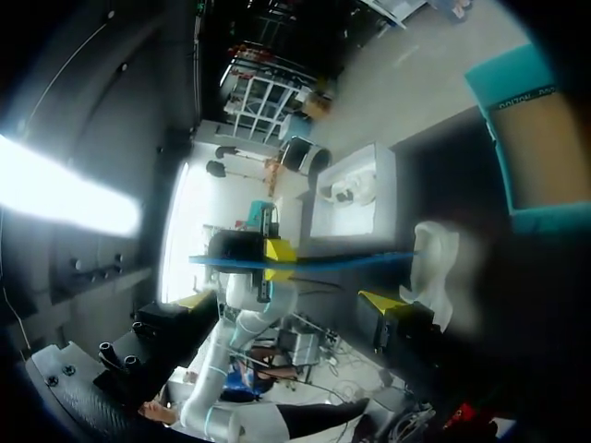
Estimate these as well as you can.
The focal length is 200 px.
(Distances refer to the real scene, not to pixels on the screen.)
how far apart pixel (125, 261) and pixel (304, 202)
About 424 cm
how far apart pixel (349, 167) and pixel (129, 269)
About 477 cm
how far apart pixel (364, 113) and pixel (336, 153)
About 67 cm
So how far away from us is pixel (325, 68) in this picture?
About 278 cm
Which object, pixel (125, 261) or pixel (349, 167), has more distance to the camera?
Pixel (125, 261)
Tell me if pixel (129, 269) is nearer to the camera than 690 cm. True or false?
True
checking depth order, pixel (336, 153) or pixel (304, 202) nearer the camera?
Pixel (304, 202)
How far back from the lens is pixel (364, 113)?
About 191 cm
